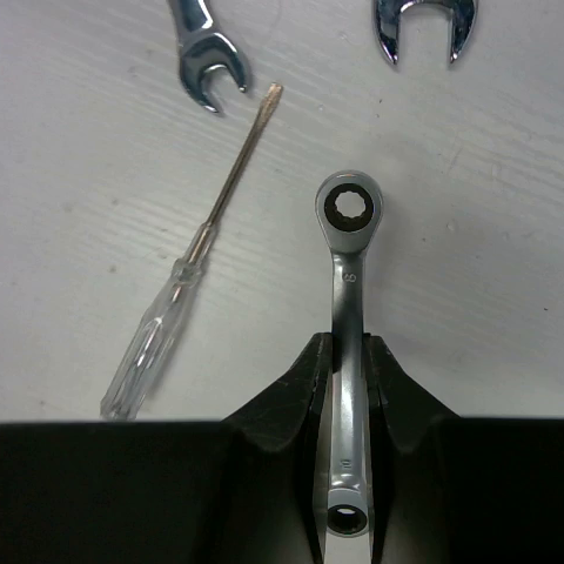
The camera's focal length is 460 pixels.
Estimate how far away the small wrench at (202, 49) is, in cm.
13.6
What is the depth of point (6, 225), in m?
0.161
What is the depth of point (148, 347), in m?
0.176
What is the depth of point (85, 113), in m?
0.145
